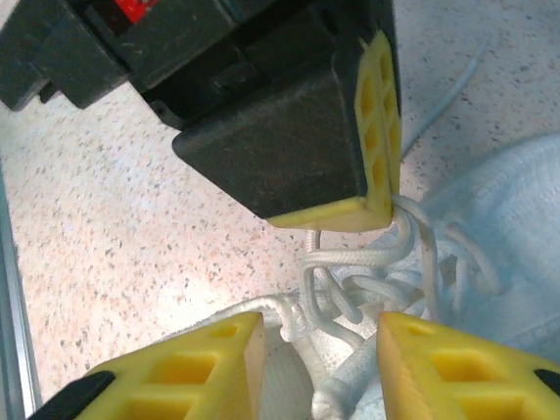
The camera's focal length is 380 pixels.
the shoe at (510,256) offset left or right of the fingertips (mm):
84 right
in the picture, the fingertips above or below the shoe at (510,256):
below
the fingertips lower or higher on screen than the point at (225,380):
higher
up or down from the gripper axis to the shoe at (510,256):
down
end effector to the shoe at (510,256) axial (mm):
69
